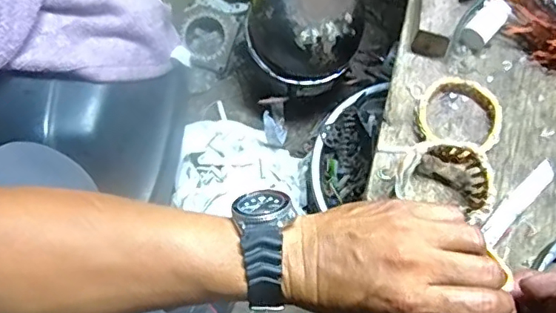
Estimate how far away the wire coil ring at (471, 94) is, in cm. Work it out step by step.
Endpoints: (415, 114), (502, 114)
Physical span ≈ 9.2 cm
Span in the image = 502 - 415 = 87 px
Focal length ≈ 530 px
Depth = focal length × physical span / span in the image = 530 × 9.2 / 87 = 56.0 cm
